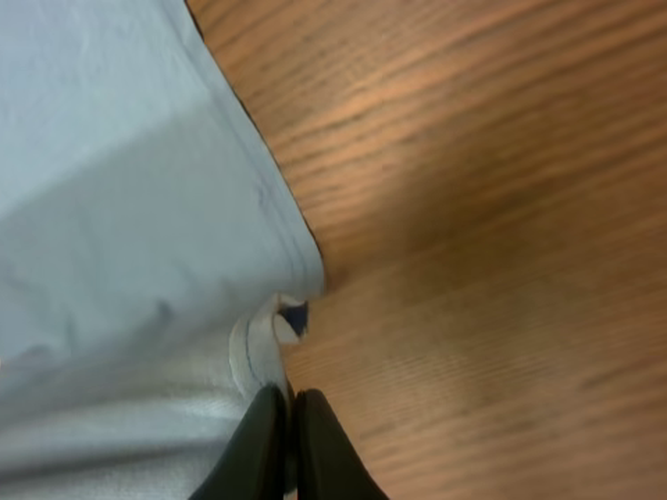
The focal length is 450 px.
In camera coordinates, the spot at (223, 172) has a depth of 0.223 m.
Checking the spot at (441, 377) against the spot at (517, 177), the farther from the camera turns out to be the spot at (441, 377).
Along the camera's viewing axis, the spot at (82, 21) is 0.215 m out.
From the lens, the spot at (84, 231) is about 0.246 m away.
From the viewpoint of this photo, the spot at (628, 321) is 0.211 m away.
